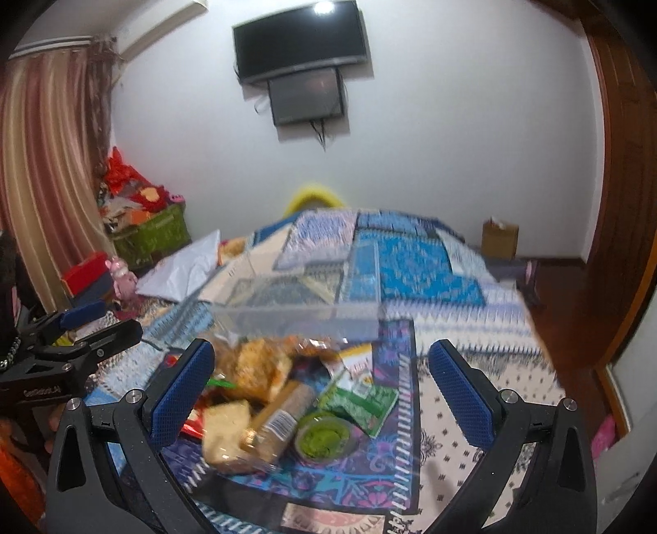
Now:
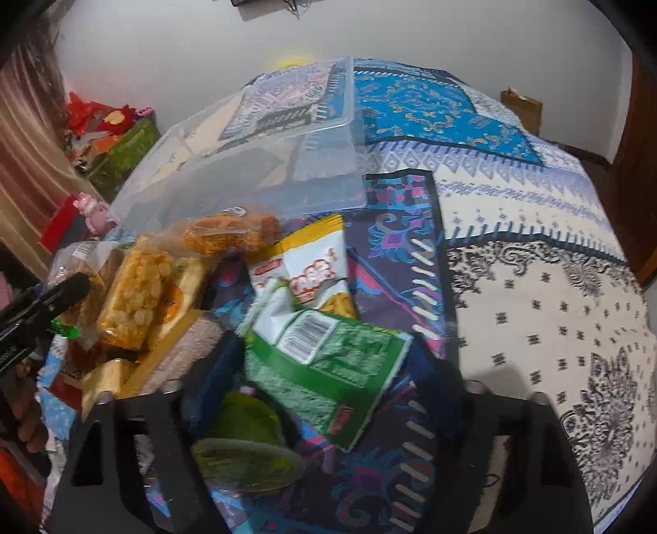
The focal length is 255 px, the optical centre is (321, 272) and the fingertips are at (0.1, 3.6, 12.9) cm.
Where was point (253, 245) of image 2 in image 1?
[329, 352]
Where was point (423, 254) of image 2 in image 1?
[404, 361]
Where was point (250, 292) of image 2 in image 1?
[318, 376]
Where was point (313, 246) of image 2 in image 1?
[358, 356]
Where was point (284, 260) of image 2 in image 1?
[343, 360]
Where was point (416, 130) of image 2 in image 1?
[407, 291]
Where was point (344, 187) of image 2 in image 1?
[369, 328]
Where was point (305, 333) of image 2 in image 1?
[362, 387]
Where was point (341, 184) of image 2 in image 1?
[368, 327]
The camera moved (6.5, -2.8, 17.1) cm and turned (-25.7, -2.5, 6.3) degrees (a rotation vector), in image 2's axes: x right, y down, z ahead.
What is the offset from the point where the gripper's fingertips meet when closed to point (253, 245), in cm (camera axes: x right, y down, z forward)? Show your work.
Match in image 1: (329, 352)
Lens distortion: small
With the camera's turn undone = (329, 352) rotated by (25.7, 2.5, -6.3) degrees = (342, 233)
Disparity in x = 342 - 253 = 89 px
Pixels from centre = 342 - 321 = 21 px
Depth = (focal length * move right - pixels from centre * move ahead) / disparity = (255 * 6.5 - 21 * 17.1) / 89 = (1657.5 - 359.1) / 89 = 1298.4 / 89 = 14.6 cm
Right of the camera = (x - centre x) * depth / focal length = (253 - 321) * 14.6 / 255 = -3.9 cm
Down from the camera = (y - centre y) * depth / focal length = (245 - 272) * 14.6 / 255 = -1.5 cm
From the fingertips = (right, down, depth) - fingertips = (-3.9, -1.5, 14.6) - (0.1, 3.6, 12.9) = (-4.0, -5.1, 1.7) cm
Would closing now pinch that exact spot? no
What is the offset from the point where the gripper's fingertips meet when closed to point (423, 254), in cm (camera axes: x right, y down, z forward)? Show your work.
Match in image 1: (404, 361)
Lens distortion: too large to triangulate
Estimated depth ~ 14.9 cm
Right of the camera ~ 6.3 cm
Down from the camera ~ -1.1 cm
From the fingertips = (right, down, depth) - fingertips = (6.3, -1.1, 14.9) - (0.1, 3.6, 12.9) = (6.2, -4.7, 2.0) cm
Would closing now pinch that exact spot? no
